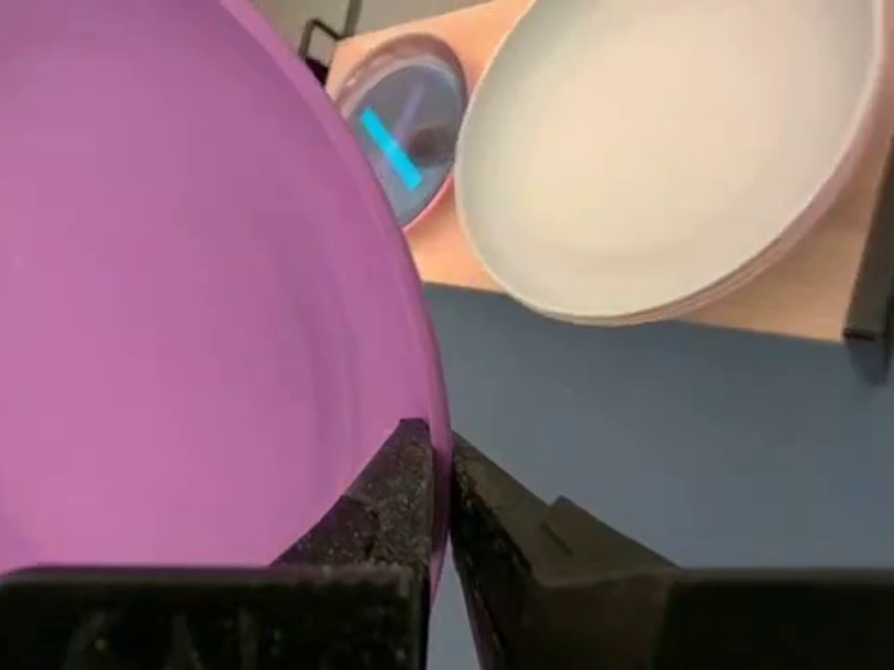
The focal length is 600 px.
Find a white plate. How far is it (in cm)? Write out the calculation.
Position in the image: (669, 118)
Edges: (459, 161), (855, 161)
Size in the image = 855 - 459 = 396 px
True size ~ 18.7 cm
Depth = focal length * true size / size in the image = 600 * 18.7 / 396 = 28.3 cm
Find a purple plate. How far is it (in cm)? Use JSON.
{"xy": [107, 361], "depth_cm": 15.4}
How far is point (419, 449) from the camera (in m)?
0.091
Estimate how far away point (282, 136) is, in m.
0.113
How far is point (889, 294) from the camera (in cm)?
23.8
